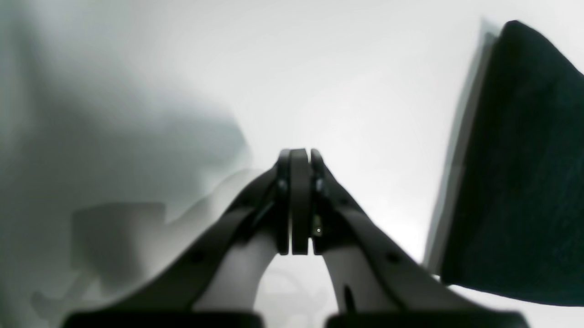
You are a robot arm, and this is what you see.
[INFO] the spot at pixel (453,44) z-depth: 18.0 centimetres
[INFO] the spot at pixel (78,266) depth from viewpoint: 16.2 centimetres
[INFO] the spot at pixel (153,230) z distance from camera: 16.5 centimetres
